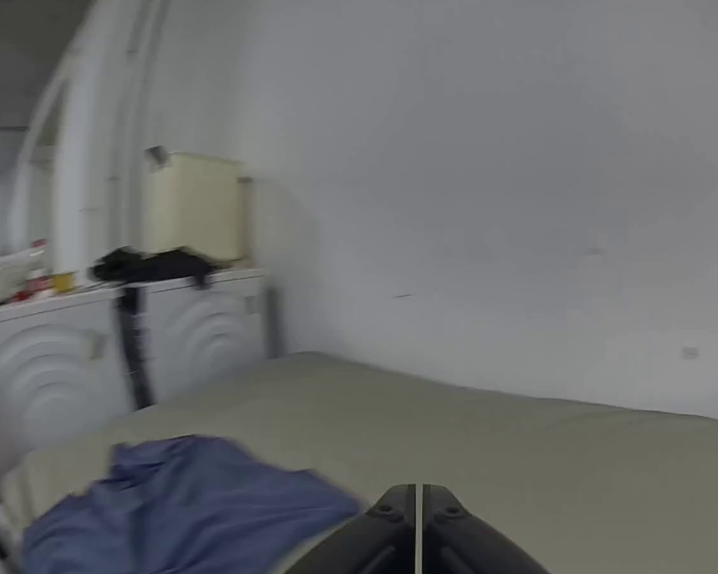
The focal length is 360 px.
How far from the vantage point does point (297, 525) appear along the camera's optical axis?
0.474 m

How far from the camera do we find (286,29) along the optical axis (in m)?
1.535

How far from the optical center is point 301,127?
59.44 inches

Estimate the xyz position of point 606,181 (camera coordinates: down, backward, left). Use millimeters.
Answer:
(-343, -891, -721)

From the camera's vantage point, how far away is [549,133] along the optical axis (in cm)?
97.4

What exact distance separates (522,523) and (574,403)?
574 millimetres

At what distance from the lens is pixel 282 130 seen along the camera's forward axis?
1573 millimetres

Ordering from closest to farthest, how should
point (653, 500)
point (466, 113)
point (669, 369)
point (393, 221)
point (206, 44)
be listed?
point (653, 500) → point (669, 369) → point (466, 113) → point (393, 221) → point (206, 44)

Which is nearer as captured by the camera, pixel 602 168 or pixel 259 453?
pixel 259 453

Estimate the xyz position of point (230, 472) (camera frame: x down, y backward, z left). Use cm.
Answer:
(35.0, -62.9, 26.5)

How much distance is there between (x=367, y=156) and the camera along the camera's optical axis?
1.338m

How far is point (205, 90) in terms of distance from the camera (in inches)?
75.36

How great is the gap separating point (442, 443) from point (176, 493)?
55.9 centimetres

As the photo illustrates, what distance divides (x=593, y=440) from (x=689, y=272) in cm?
60.3

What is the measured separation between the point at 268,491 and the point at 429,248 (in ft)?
3.031

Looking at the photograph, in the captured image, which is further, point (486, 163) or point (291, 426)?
point (486, 163)

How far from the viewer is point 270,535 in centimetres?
45.2

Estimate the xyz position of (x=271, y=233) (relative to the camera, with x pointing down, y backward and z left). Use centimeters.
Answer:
(-25.0, -165.4, 40.7)

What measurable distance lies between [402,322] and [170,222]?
1.010m

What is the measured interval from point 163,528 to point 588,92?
1493mm

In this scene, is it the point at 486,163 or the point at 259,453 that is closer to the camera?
the point at 259,453

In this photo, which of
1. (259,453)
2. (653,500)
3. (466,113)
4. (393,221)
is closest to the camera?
(653,500)

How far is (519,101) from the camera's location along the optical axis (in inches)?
39.96
